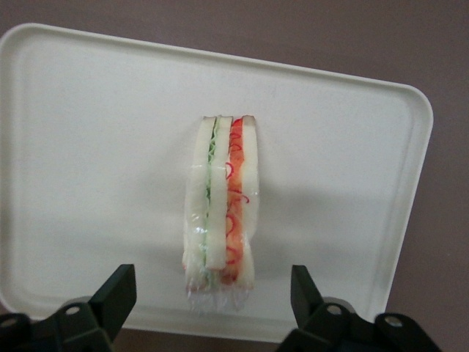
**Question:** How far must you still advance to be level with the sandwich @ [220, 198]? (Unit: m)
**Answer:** 0.028

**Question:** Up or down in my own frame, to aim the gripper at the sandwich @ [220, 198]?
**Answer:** up

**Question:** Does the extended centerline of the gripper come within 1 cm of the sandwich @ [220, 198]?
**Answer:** No.

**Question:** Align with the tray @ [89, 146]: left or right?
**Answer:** left

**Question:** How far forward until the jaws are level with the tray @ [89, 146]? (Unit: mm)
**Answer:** 102

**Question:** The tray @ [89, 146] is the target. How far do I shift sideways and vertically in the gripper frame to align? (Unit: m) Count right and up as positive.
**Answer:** [-0.119, 0.066]

